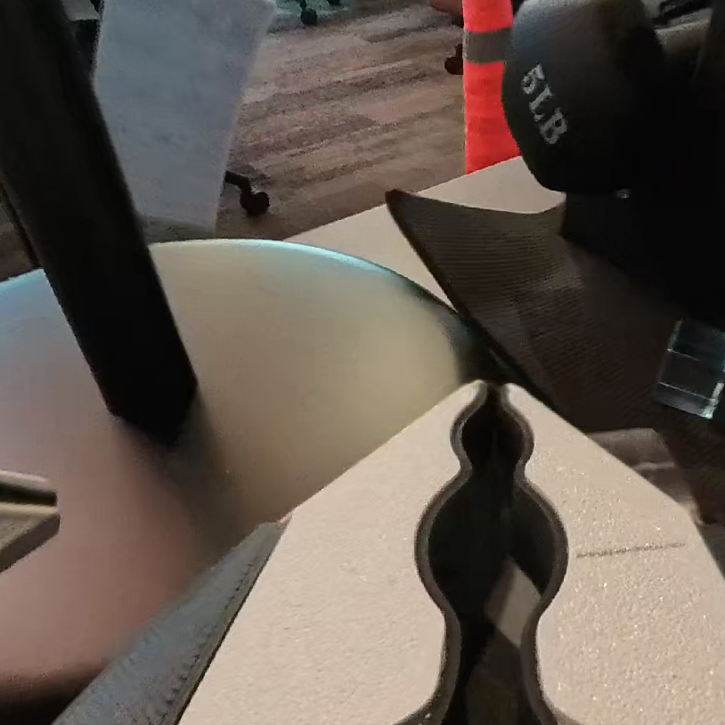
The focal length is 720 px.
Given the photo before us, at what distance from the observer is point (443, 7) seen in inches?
139.68

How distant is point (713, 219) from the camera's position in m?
0.297

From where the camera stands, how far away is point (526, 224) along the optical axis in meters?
0.381

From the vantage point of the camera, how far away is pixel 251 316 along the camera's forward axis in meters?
0.293

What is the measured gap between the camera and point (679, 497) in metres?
0.224

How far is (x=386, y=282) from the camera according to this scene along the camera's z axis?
1.007ft

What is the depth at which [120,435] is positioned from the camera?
0.796ft
